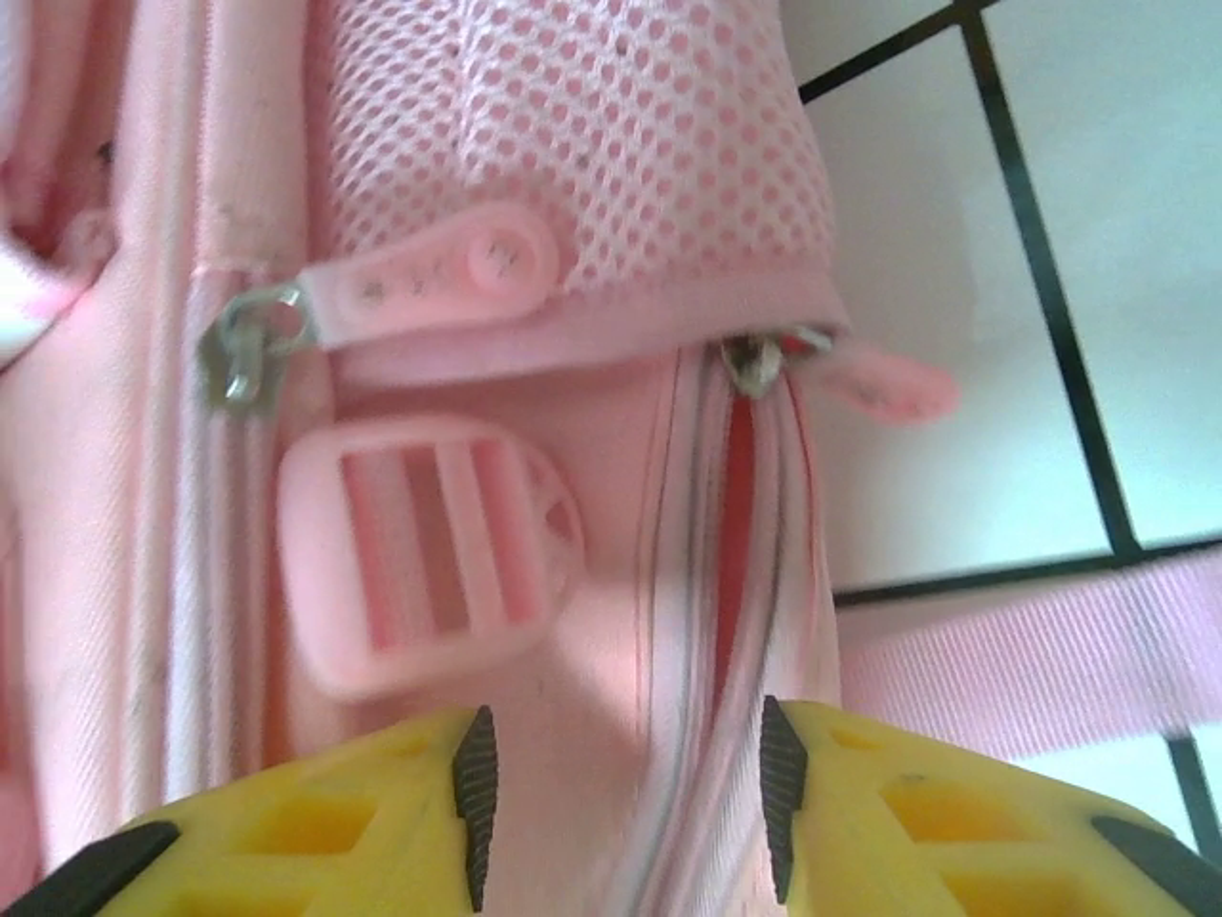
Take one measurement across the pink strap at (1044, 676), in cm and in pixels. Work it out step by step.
True span ~ 2.6 cm
Opposite edges: (1026, 600), (1061, 747)
Span in pixels = sqrt((1061 - 1026)**2 + (747 - 600)**2) = 151 px
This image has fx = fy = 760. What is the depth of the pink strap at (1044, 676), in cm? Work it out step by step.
Distance = focal length * true span / span in pixels = 760 * 2.6 / 151 = 13.1 cm
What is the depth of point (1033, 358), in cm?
13.0
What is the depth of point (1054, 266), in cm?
12.7
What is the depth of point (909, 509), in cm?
14.3
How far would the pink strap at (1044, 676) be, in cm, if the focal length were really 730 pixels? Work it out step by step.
Distance = focal length * true span / span in pixels = 730 * 2.6 / 151 = 12.6 cm
